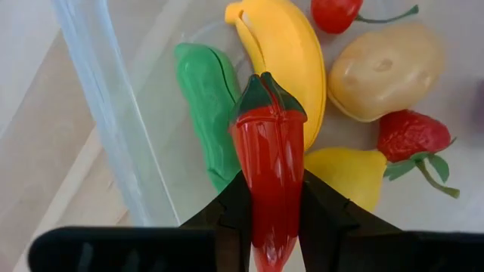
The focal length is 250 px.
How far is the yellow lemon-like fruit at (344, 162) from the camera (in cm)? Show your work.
Real size ≈ 3.3 cm
Edge pixels: (323, 149), (381, 186)
Size in the image = √((381 - 323)² + (186 - 149)²) = 69 px
Depth = focal length · real size / size in the image = 250 · 3.3 / 69 = 12.0 cm
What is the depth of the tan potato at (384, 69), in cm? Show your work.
Real size ≈ 4.1 cm
Edge pixels: (370, 31), (399, 109)
Size in the image = √((399 - 370)² + (109 - 31)²) = 83 px
Depth = focal length · real size / size in the image = 250 · 4.1 / 83 = 12.3 cm
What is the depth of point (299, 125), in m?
0.091
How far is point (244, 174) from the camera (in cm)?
9.1
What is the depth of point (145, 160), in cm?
15.3
